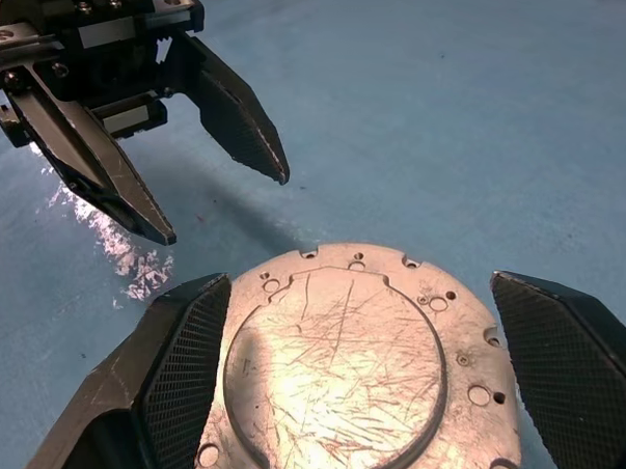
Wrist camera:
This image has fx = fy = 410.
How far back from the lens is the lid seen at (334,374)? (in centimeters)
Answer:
10
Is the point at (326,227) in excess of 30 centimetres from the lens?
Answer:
no
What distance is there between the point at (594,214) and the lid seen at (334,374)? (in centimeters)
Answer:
18
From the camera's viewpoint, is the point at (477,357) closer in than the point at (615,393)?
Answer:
no
